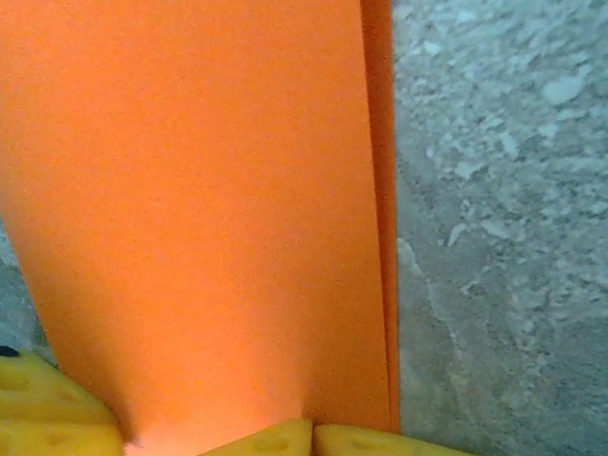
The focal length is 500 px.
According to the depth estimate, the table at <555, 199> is 5.5 cm from the camera.
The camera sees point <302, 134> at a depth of 7.0 cm.
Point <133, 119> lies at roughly 8.6 cm from the camera.
